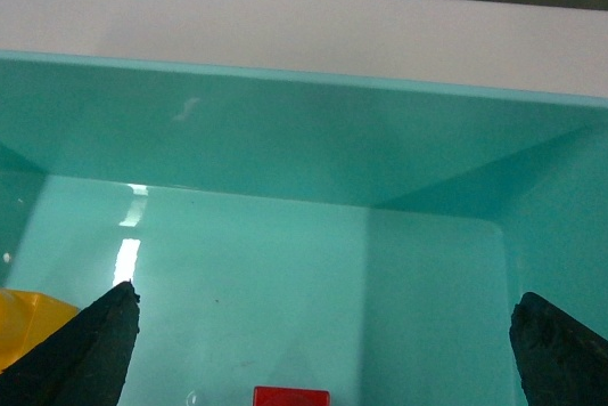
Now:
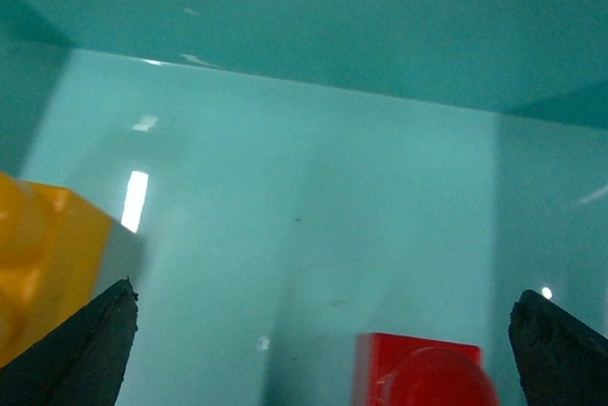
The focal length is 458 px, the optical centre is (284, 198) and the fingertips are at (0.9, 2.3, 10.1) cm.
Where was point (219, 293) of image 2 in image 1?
[158, 362]
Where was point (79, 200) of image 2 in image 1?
[48, 299]
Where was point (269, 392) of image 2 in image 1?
out of view
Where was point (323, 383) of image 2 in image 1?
out of view
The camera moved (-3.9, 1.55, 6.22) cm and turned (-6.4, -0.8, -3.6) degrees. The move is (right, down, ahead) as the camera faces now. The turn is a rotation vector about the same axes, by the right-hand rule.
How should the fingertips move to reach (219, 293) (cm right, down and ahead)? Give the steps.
Match in image 1: (158, 362)
Lens distortion: small
Corrected for the turn = (158, 362) rotated by (6.4, 0.8, 3.6) degrees = (161, 298)
Parallax in x = 161 - 219 = -58 px
Pixels from centre = 161 - 284 = -123 px
Depth = (focal length × move right - pixels from centre × move ahead) / parallax = (458 × (-3.9) - (-123) × 6.22) / (-58) = (-1786.2 - (-765.06)) / (-58) = -1021.14 / (-58) = 17.6 cm
Right of the camera = (x - centre x) × depth / focal length = (219 - 284) × 17.6 / 458 = -2.5 cm
Down from the camera = (y - centre y) × depth / focal length = (293 - 198) × 17.6 / 458 = 3.7 cm
From the fingertips = (right, down, depth) - fingertips = (-2.5, 3.7, 17.6) - (0.9, 2.3, 10.1) = (-3.4, 1.4, 7.5) cm
Between the fingers? no
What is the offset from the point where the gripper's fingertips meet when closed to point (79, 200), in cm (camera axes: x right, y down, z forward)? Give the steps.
Match in image 1: (48, 299)
Lens distortion: small
Corrected for the turn = (48, 299) rotated by (6.4, 0.8, 3.6) degrees = (56, 232)
Parallax in y = 232 - 200 = 32 px
Pixels from centre = 232 - 198 = 34 px
Depth = (focal length × move down - pixels from centre × move ahead) / parallax = (458 × 1.55 - 34 × 6.22) / 32 = (709.9 - 211.48) / 32 = 498.42 / 32 = 15.6 cm
Right of the camera = (x - centre x) × depth / focal length = (79 - 284) × 15.6 / 458 = -7.0 cm
Down from the camera = (y - centre y) × depth / focal length = (200 - 198) × 15.6 / 458 = 0.1 cm
From the fingertips = (right, down, depth) - fingertips = (-7.0, 0.1, 15.6) - (0.9, 2.3, 10.1) = (-7.9, -2.2, 5.5) cm
Between the fingers? no
